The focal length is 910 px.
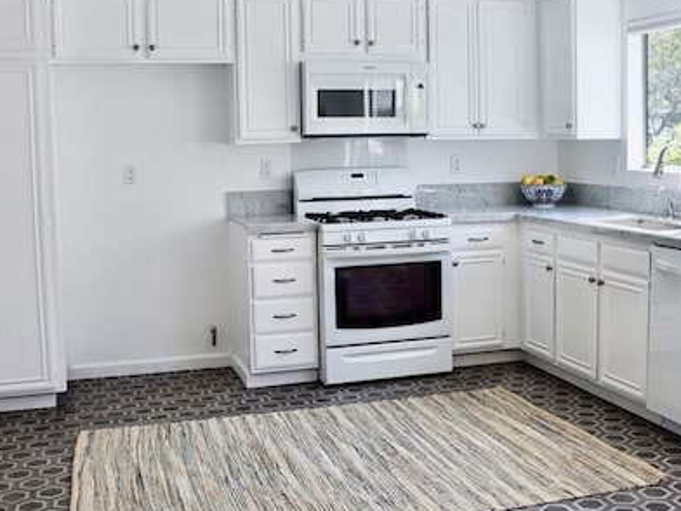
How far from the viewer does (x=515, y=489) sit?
350 centimetres

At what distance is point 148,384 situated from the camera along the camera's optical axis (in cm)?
520

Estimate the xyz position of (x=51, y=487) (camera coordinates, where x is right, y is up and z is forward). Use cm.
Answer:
(-113, -91, 369)

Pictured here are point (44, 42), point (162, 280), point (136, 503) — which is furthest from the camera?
point (162, 280)

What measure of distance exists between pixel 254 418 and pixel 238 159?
1.66 metres

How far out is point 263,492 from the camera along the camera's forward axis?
3.57 m

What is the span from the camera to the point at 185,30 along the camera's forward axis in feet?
16.5

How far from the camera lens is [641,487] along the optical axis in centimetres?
346

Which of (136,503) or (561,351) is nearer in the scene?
(136,503)

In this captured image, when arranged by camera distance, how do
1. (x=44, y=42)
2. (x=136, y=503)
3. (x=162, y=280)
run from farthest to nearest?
(x=162, y=280)
(x=44, y=42)
(x=136, y=503)

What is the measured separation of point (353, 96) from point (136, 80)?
4.09 ft

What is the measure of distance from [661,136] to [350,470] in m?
2.78

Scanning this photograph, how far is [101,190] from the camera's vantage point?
17.3ft

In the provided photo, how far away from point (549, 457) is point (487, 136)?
7.88 ft

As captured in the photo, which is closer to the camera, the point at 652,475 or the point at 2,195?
the point at 652,475

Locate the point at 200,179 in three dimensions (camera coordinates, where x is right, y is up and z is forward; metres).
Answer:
(-0.82, 0.45, 5.41)

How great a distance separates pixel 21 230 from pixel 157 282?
0.99 metres

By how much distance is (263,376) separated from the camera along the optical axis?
504 cm

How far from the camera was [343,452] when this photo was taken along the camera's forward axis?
13.0ft

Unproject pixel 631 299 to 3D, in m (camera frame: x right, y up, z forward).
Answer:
(1.38, -0.21, 4.23)

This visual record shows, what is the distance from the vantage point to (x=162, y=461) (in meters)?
3.93

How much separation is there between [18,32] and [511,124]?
2.90 meters

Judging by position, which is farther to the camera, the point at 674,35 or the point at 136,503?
the point at 674,35
